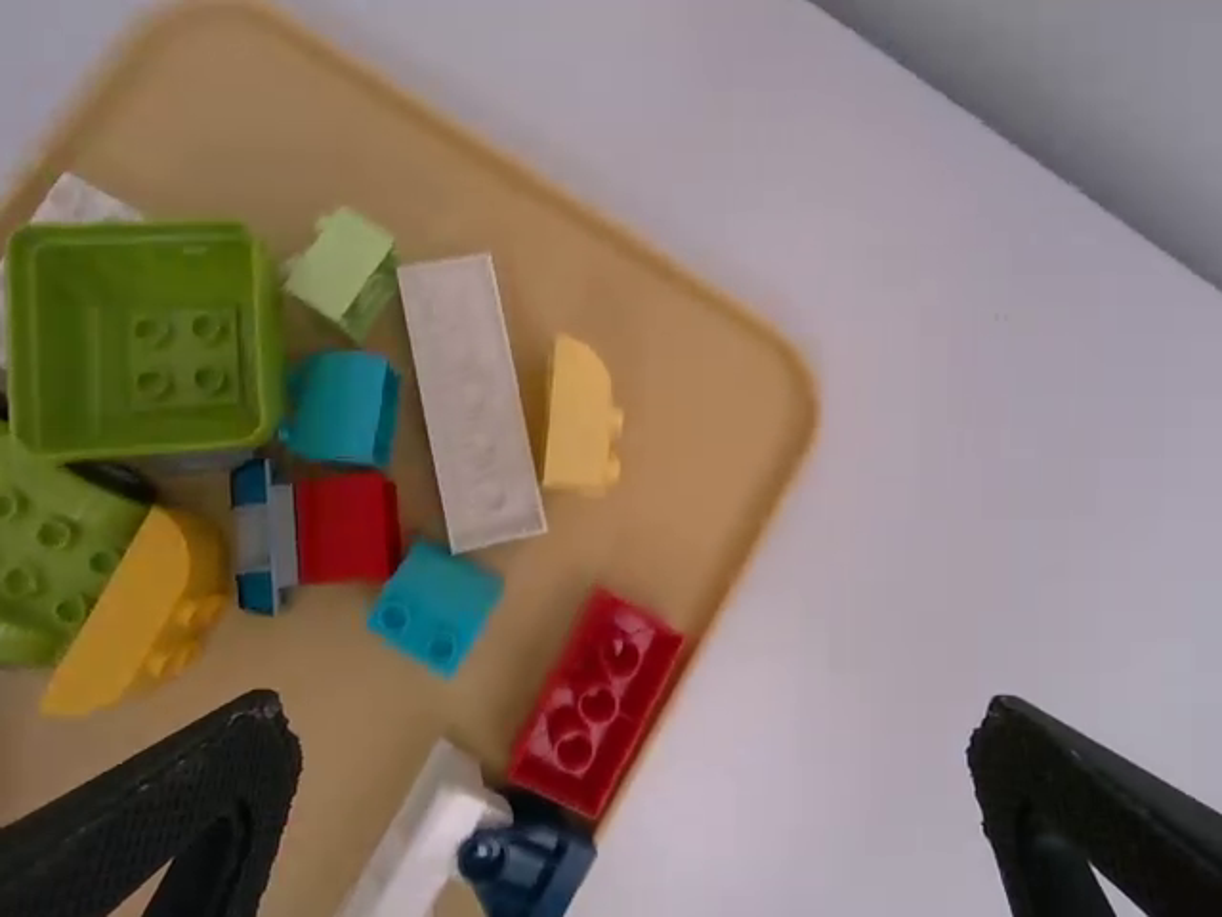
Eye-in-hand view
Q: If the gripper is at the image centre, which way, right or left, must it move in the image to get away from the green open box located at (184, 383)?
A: right
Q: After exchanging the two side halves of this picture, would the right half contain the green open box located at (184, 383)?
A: yes
